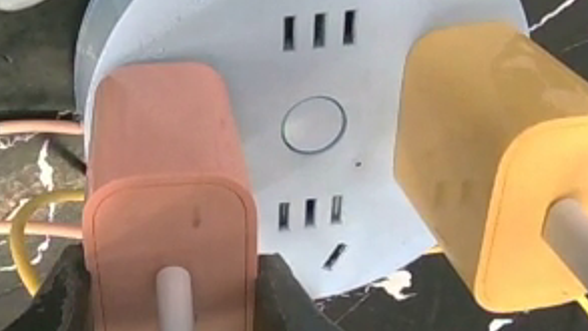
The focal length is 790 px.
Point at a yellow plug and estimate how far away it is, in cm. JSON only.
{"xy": [508, 135], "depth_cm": 13.1}
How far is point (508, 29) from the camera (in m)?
0.159
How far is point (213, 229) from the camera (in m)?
0.124
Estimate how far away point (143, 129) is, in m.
0.133
